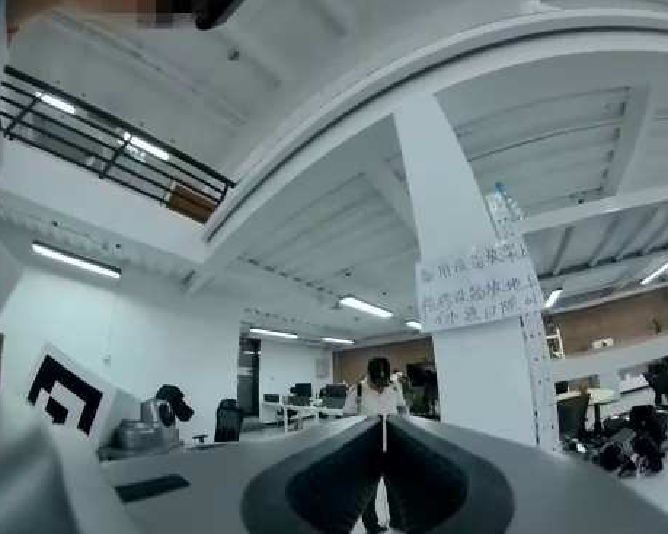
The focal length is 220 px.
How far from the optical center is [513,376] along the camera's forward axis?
325 mm

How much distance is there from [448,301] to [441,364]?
156 mm

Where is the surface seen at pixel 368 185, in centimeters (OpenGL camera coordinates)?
(25.9, 65.5, -172.5)

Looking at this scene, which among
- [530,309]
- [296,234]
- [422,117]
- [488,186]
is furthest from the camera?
[296,234]

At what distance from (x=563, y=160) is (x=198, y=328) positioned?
4.622m

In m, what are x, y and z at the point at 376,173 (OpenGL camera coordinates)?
(0.265, 0.639, -1.453)

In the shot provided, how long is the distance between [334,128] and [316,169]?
11.22 inches

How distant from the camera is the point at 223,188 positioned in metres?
2.983

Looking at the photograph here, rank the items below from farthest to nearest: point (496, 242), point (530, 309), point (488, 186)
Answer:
point (488, 186), point (496, 242), point (530, 309)

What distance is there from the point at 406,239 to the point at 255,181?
5.142 ft

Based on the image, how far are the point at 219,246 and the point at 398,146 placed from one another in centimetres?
171.8

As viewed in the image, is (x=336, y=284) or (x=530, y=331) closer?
(x=530, y=331)

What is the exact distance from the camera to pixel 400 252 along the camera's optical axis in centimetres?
256.4

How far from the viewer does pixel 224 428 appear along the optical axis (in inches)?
96.04

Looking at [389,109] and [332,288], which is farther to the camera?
[332,288]

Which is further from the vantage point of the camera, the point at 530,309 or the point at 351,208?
the point at 351,208

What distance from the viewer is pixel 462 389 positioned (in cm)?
39.1

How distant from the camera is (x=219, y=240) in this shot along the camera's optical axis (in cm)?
207.1

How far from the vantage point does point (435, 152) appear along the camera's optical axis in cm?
70.4

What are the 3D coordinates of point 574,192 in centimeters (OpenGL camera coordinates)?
(217.2, 84.6, -130.6)

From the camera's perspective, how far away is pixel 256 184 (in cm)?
175.8

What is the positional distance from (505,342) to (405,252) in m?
2.276

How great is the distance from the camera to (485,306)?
0.409 m
